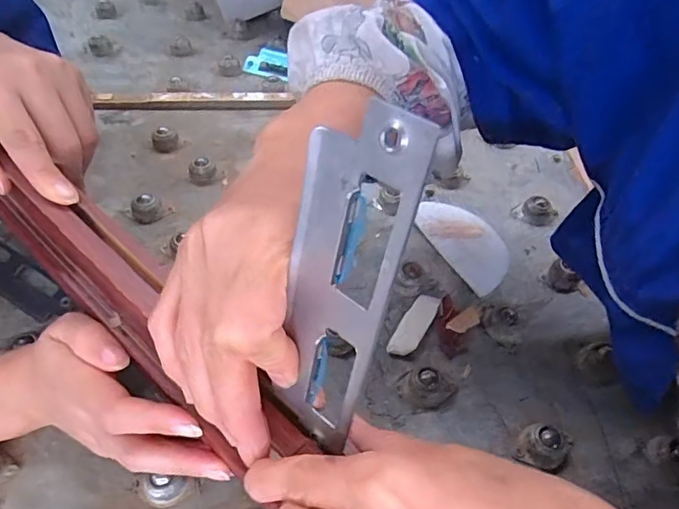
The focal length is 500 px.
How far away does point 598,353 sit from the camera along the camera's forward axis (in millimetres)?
382

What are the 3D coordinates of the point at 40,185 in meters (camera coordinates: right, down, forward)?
(-0.160, -0.037, 0.273)

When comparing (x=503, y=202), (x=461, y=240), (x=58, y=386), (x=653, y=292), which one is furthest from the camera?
(x=503, y=202)

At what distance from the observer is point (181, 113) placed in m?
0.586

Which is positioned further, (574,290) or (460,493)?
(574,290)

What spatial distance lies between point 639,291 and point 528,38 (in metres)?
0.153

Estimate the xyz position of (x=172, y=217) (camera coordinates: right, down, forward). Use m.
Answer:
(-0.158, -0.035, 0.478)

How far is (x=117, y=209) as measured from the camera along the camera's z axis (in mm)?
479

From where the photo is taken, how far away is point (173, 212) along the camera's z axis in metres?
0.484

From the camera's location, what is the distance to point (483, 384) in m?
0.379

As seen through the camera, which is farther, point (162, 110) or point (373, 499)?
point (162, 110)

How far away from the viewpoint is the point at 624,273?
25.5cm

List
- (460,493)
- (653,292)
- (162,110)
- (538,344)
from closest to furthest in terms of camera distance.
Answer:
(460,493) → (653,292) → (538,344) → (162,110)

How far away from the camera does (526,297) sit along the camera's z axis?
17.15 inches

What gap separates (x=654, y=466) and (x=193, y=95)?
0.570 meters

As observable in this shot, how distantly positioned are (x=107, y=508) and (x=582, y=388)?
0.342m

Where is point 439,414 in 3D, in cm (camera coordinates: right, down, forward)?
(7.3, 11.6, 36.2)

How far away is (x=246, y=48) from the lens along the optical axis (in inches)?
27.26

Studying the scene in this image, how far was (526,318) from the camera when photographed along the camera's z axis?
1.389 ft

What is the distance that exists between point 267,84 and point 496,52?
380mm

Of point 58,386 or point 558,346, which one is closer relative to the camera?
point 58,386

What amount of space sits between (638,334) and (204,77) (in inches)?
22.18

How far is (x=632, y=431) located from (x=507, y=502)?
0.278 meters
